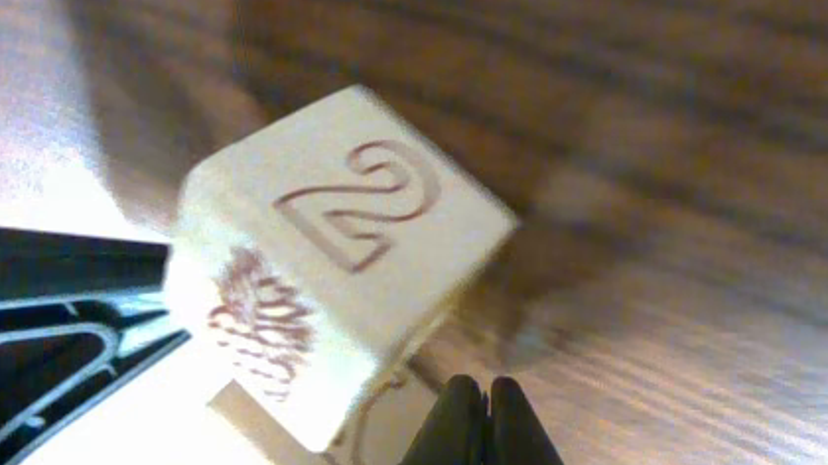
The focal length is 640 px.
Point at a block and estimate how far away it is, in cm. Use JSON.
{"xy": [338, 235], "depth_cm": 7.5}
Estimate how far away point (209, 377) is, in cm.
16.3
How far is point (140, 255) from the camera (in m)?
0.106
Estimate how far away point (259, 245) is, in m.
0.071
